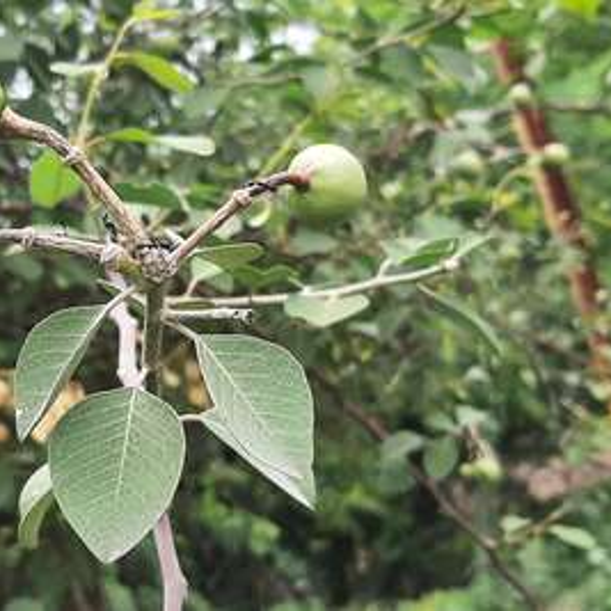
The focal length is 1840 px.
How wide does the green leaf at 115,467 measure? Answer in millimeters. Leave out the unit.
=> 31
